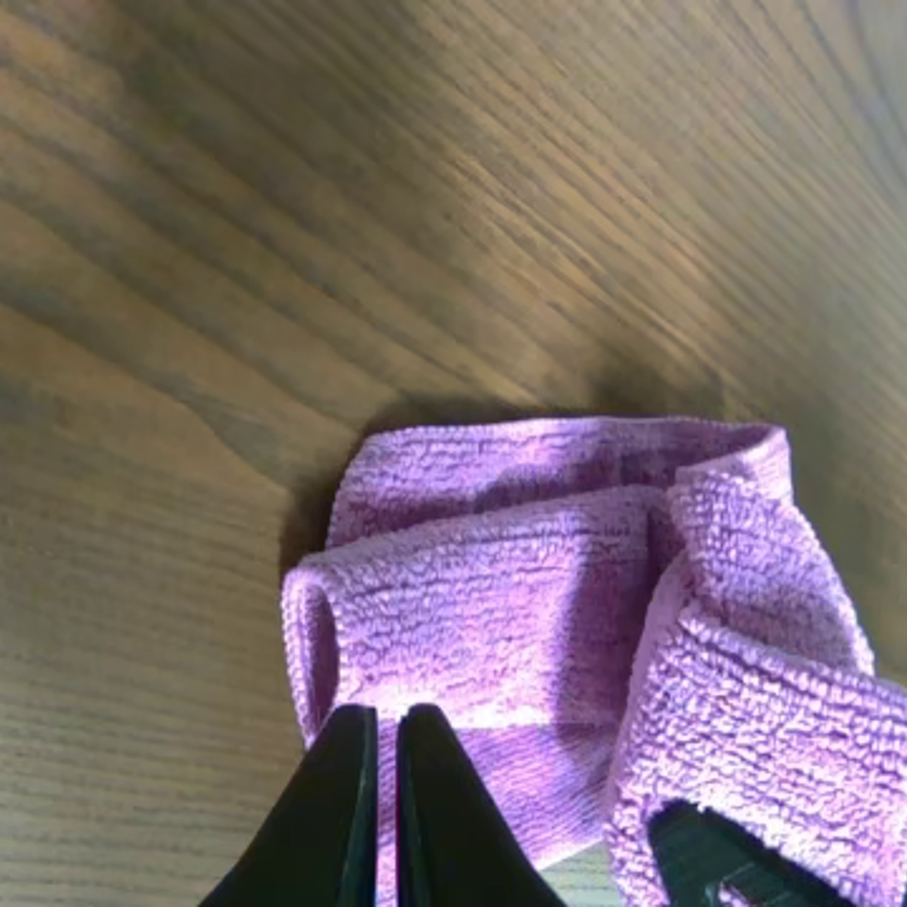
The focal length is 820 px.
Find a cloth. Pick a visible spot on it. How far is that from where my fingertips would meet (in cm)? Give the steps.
Where the fingertips would meet: pixel (373, 745), depth ≈ 9.5 cm
Cloth: pixel (568, 583), depth ≈ 18.1 cm
Ahead = object depth − fingertip depth = 18.1 − 9.5 = 8.6 cm
Right of the fingertips ≈ 4.2 cm
Down from the fingertips ≈ -0.6 cm
Distance = √(ahead² + right² + down²) = √(8.6² + 4.2² + (-0.6)²) = 9.6 cm
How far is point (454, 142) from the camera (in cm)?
20.2
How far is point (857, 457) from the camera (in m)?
0.323
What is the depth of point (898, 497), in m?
0.344
